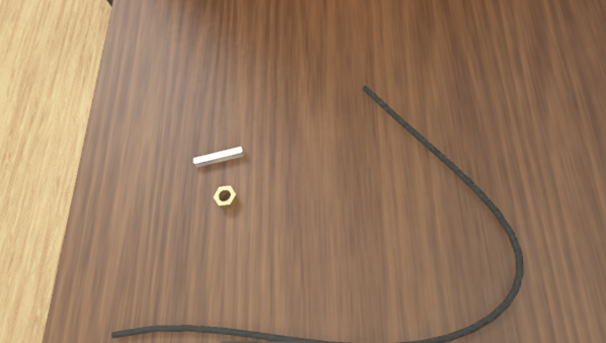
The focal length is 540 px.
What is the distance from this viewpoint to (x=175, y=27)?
21.28 inches

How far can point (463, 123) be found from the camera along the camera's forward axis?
1.418ft

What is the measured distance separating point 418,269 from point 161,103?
274 millimetres

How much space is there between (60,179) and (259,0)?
113.9 cm

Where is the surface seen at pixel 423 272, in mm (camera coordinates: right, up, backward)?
(83, -71, -386)

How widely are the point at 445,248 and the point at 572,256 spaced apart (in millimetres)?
80

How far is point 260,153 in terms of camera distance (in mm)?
455

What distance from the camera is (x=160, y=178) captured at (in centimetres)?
46.3

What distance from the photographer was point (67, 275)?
43.7cm

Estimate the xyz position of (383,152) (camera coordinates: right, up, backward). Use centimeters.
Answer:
(6.3, 1.5, -43.4)

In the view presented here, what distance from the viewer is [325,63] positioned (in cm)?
48.5

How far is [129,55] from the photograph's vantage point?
53.6cm

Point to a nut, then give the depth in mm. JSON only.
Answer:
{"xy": [226, 191], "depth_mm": 440}

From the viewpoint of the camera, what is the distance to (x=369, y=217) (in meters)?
0.412
